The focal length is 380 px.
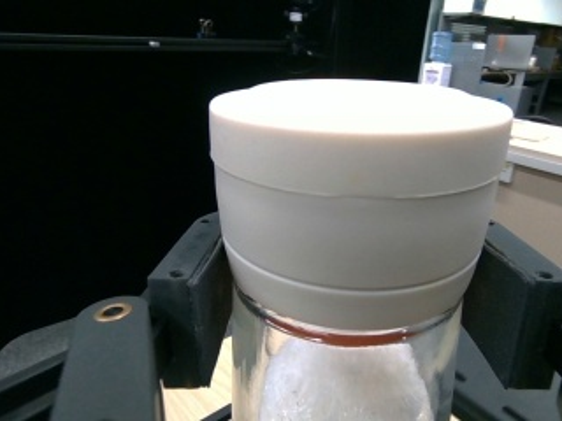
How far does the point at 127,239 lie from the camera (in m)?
1.43

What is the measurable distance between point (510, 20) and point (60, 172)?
5972mm

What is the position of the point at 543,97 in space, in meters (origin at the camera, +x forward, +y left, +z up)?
(4.933, -3.582, 1.550)

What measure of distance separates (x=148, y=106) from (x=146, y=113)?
2.4 centimetres

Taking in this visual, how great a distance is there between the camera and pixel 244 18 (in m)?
1.35

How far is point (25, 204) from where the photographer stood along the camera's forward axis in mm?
1201

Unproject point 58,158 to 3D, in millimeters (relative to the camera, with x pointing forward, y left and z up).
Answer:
(1202, 670, 157)

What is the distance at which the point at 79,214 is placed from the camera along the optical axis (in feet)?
4.28

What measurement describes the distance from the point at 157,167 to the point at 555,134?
1.71m

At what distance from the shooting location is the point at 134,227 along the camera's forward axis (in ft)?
4.70

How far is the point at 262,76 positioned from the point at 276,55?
98 millimetres

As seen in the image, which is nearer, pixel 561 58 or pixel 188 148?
pixel 188 148

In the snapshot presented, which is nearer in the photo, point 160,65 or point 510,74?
point 160,65

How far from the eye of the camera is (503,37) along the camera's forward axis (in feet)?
15.04

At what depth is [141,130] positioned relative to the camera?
131.3 centimetres

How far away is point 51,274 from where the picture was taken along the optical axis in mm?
1324

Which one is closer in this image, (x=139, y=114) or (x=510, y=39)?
(x=139, y=114)

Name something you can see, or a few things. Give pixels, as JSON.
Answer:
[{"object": "jar", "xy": [350, 264]}]
